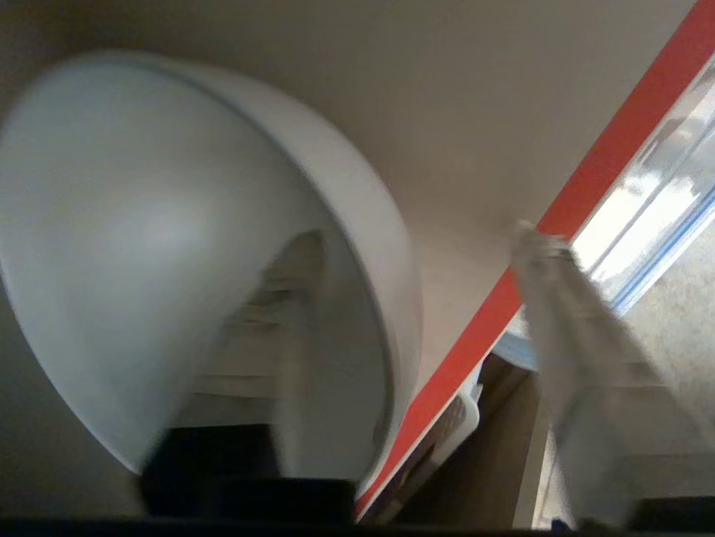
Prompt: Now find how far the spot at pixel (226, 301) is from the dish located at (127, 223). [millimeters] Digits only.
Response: 35

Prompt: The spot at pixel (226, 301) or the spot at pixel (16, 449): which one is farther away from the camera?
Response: spot at pixel (16, 449)

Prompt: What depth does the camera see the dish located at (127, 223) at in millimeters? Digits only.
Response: 129

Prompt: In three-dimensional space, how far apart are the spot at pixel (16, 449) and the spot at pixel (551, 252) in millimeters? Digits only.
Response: 378

